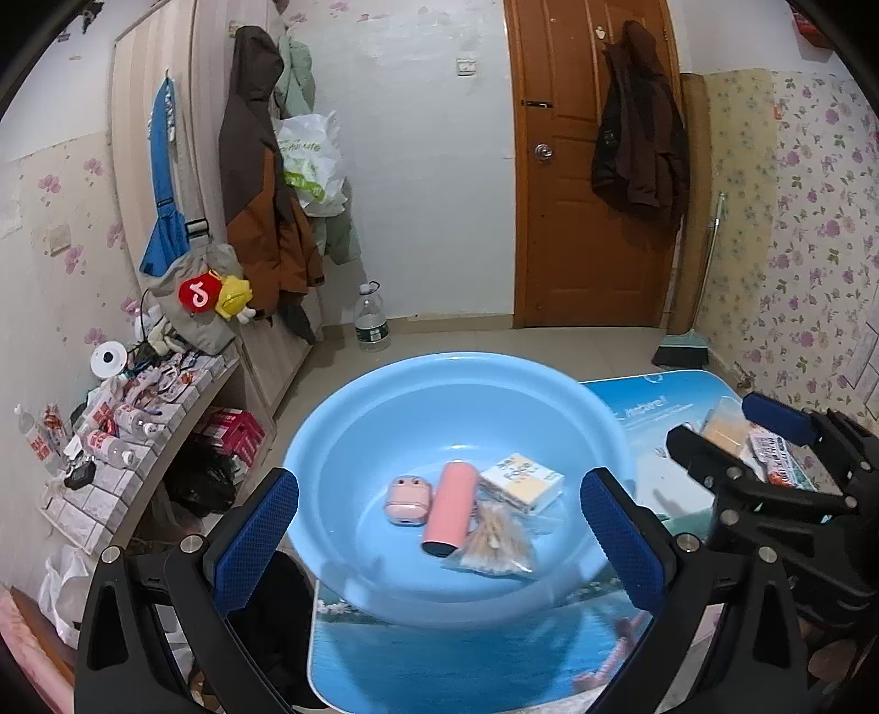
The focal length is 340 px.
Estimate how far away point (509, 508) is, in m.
0.266
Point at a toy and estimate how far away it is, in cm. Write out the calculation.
Location: (407, 504)
Opposite edges: (386, 497), (430, 504)
Size in pixels = √((430 − 386)² + (504 − 497)²) = 45 px
True size ≈ 3.8 cm
Depth = focal length × true size ÷ size in pixels = 340 × 3.8 ÷ 45 = 28.7 cm
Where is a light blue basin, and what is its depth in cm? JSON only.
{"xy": [413, 415], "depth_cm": 33.3}
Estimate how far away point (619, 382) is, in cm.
43.7
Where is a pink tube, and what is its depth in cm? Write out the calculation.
Location: (456, 492)
Opposite edges: (432, 504), (471, 515)
Size in pixels = √((471 − 432)² + (515 − 504)²) = 41 px
True size ≈ 3.3 cm
Depth = focal length × true size ÷ size in pixels = 340 × 3.3 ÷ 41 = 27.4 cm
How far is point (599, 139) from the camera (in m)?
1.116
